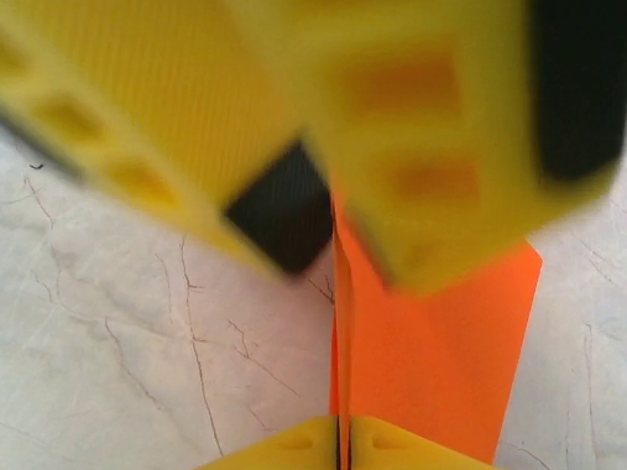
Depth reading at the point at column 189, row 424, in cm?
That's 11.5 cm.

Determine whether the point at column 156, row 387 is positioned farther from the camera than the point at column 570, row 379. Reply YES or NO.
NO

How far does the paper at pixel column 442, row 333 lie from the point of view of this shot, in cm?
It's roughly 13.9 cm from the lens.

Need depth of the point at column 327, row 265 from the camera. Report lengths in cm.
I'd say 14.5 cm.

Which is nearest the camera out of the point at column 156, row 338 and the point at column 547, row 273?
That's the point at column 156, row 338.

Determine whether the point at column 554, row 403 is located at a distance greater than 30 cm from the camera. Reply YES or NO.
NO

